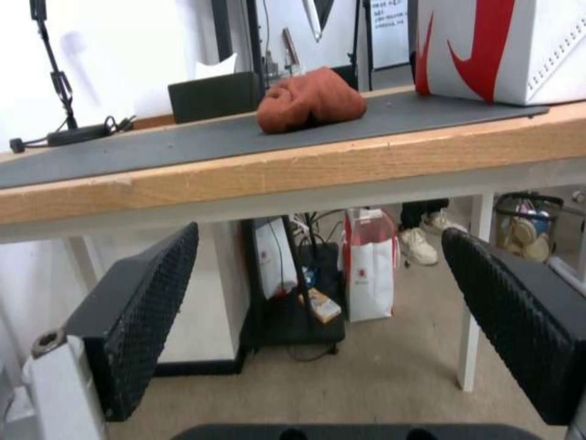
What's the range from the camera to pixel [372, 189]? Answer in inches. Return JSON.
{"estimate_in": 10.0}
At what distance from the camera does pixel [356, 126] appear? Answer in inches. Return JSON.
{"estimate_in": 12.3}
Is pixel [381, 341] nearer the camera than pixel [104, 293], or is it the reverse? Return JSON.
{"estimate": "pixel [104, 293]"}
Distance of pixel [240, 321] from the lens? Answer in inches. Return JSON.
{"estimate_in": 47.9}
